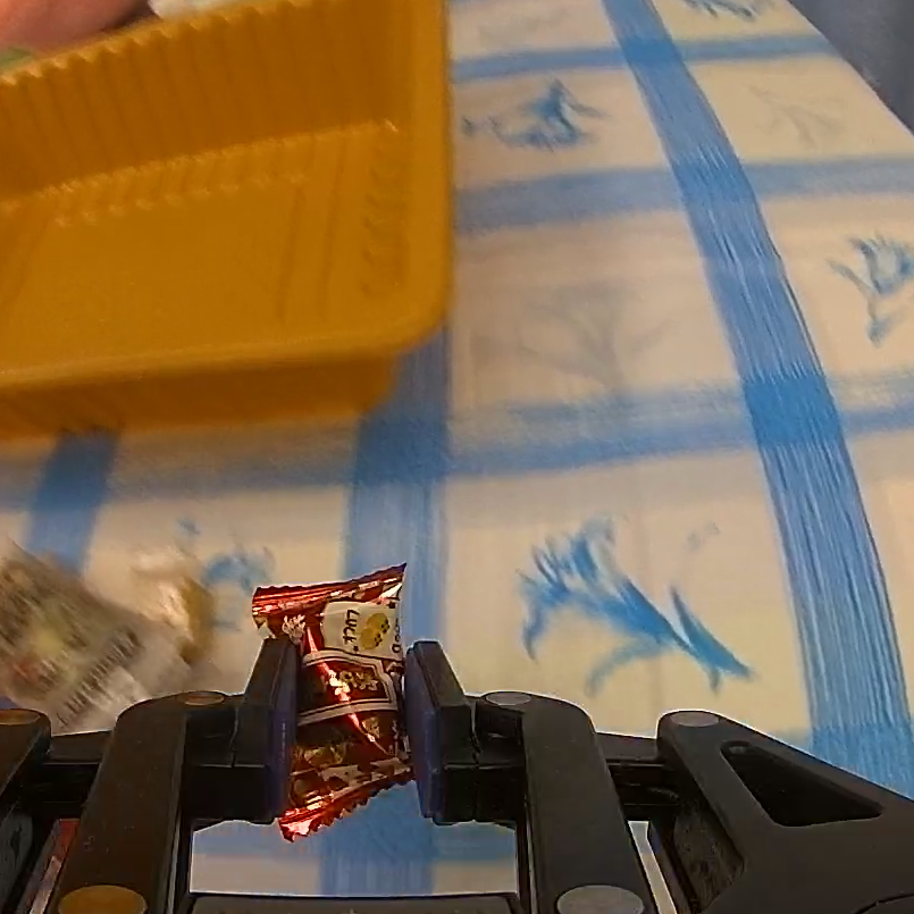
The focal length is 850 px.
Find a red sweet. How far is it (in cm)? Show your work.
Pixel: (342, 685)
Endpoints: (327, 584), (352, 810)
Size in the image = sqrt((352 - 327)^2 + (810 - 584)^2) = 227 px
Real size ≈ 4.0 cm
Depth = focal length * real size / size in the image = 850 * 4.0 / 227 = 15.0 cm
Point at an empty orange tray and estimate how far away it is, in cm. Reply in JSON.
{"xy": [172, 265], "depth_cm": 34.4}
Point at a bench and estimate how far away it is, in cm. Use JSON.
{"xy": [751, 378], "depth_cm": 24.3}
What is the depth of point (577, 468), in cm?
24.2
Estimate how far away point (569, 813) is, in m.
0.071
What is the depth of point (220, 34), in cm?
34.1
